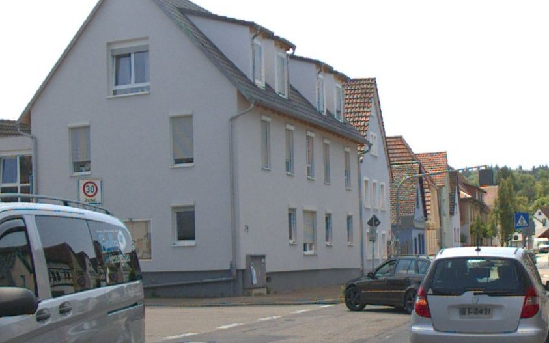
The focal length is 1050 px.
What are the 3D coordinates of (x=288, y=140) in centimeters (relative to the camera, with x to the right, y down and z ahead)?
(53, -115, 4106)

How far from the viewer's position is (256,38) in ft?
127

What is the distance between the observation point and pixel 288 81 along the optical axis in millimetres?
42122

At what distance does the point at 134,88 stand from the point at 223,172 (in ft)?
16.2

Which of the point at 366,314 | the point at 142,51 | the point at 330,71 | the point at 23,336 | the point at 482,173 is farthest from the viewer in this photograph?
the point at 482,173

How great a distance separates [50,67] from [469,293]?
2911cm

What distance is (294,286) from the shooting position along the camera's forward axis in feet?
135

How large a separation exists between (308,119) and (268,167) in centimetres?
344

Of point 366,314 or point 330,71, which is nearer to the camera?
point 366,314

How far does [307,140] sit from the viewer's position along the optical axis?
4376 cm

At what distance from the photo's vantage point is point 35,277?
7763 millimetres

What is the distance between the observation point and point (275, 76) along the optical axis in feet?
134

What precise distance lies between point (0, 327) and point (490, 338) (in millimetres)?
7666

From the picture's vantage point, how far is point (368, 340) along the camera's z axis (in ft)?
60.5

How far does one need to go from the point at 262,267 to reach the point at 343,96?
14920 mm

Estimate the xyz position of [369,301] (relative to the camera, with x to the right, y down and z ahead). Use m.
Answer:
(2.52, 3.27, 27.68)

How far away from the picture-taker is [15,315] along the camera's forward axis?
676cm

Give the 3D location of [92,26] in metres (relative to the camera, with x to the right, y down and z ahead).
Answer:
(-6.63, -5.03, 39.15)

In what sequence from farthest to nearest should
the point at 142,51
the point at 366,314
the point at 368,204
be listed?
the point at 368,204 → the point at 142,51 → the point at 366,314

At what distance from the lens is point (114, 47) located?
128 feet

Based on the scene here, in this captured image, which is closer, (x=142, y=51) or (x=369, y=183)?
(x=142, y=51)

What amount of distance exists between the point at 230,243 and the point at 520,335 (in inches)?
938

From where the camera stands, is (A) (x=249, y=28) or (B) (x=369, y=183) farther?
(B) (x=369, y=183)
